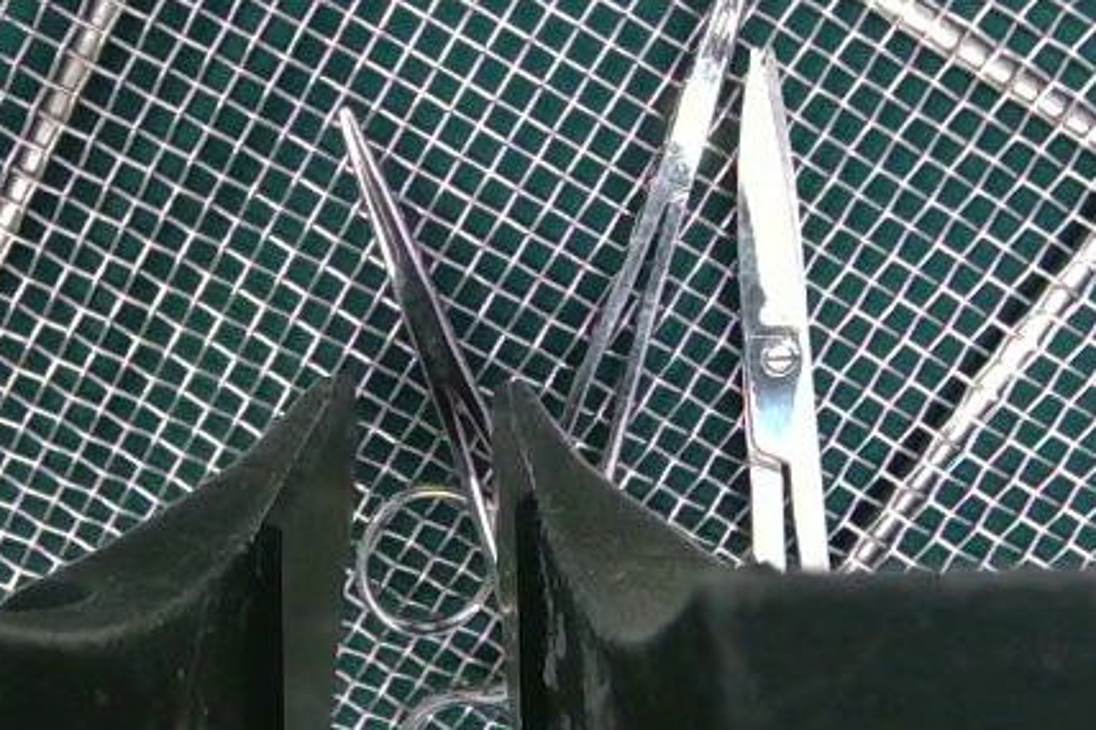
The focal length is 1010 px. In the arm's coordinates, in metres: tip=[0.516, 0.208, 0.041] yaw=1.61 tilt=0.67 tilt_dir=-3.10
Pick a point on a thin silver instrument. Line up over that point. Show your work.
Thin silver instrument: at (779, 405)
Where the gripper would land: (426, 374)
Offset right in the picture ≈ 0.057 m
Offset up in the picture ≈ -0.006 m
Picture right, in the arm's axes = (cos(yaw), sin(yaw)) = (cos(1.61), sin(1.61)) = (-0.039, 0.999)
Picture up, in the arm's axes = (-sin(yaw), cos(yaw)) = (-0.999, -0.039)
Move = offset right × picture right + offset up × picture up = 0.057 × (-0.039, 0.999) + (-0.006) × (-0.999, -0.039) = (0.004, 0.057) m
Goal = tip + move = (0.516, 0.208) + (0.004, 0.057) = (0.520, 0.265) m
Length of the move = √(0.004² + 0.057²) = 0.057 m
Already lined up (within 0.02 m)? 0.057 ≥ 0.02, so no
